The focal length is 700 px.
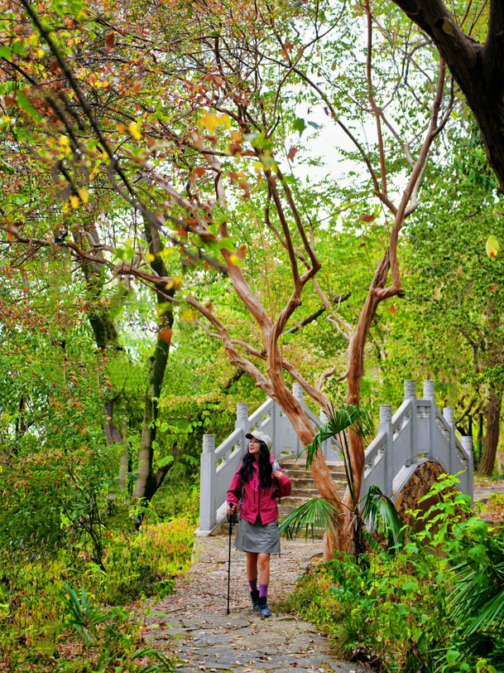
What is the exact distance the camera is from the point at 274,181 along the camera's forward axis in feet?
25.6

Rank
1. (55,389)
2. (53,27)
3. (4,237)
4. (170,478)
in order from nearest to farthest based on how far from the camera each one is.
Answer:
(53,27) → (4,237) → (55,389) → (170,478)

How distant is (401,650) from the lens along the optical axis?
5.51 metres

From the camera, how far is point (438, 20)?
4132 mm

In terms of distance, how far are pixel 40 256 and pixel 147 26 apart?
3137 mm

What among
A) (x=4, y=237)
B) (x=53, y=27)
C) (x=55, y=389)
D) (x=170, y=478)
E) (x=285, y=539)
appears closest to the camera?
(x=53, y=27)

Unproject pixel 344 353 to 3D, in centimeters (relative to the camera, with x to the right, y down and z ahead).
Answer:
(330, 60, 2500)

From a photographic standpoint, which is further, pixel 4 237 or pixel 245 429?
pixel 245 429

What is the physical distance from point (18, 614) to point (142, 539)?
14.3 ft

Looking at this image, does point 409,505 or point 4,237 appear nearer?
point 4,237

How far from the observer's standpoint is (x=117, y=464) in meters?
13.5

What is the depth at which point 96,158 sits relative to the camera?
371 centimetres

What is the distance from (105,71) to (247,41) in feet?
6.41

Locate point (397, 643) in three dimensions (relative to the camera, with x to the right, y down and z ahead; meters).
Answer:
(1.17, 2.45, 5.64)

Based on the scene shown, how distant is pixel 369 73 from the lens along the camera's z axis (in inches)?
346

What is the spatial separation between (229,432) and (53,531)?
9886mm

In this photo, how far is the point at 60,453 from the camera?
865cm

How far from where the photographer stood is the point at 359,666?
6239mm

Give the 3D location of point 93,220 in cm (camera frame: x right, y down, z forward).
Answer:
(-224, -165, 994)

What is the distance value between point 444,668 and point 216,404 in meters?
14.6

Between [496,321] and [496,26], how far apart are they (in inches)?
629

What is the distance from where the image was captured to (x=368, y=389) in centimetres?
2267
